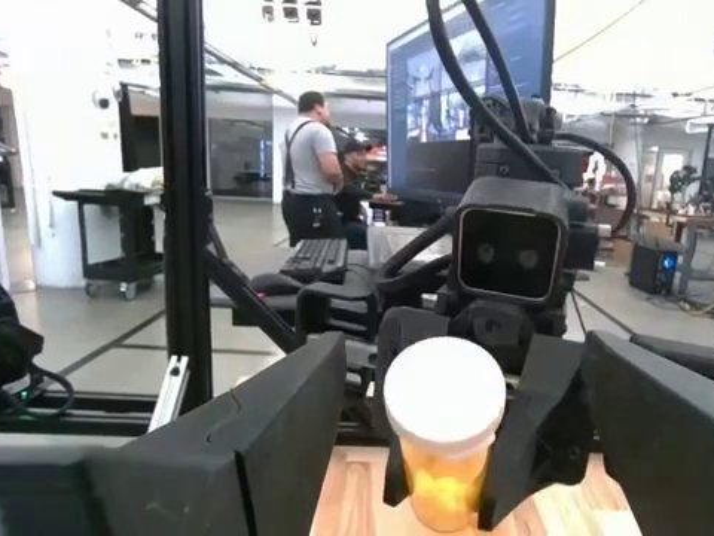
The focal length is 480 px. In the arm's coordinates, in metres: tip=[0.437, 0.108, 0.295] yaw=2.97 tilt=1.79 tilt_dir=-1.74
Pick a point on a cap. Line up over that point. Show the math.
Cap: at (445, 390)
Going straight down, the gripper lands at: (468, 356)
Offset right in the picture ≈ -0.005 m
Offset up in the picture ≈ -0.005 m
Picture right, in the arm's axes = (cos(yaw), sin(yaw)) = (cos(2.97), sin(2.97)) = (-0.985, 0.171)
Picture up, in the arm's axes = (-sin(yaw), cos(yaw)) = (-0.171, -0.985)
Move = offset right × picture right + offset up × picture up = -0.005 × (-0.985, 0.171) + (-0.005) × (-0.171, -0.985) = (0.006, 0.004) m
New position = tip + move = (0.437, 0.108) + (0.006, 0.004) = (0.443, 0.112) m
Length of the move = √(0.006² + 0.004²) = 0.007 m
Lined up to begin with (within 0.02 m)? 0.007 < 0.02, so yes
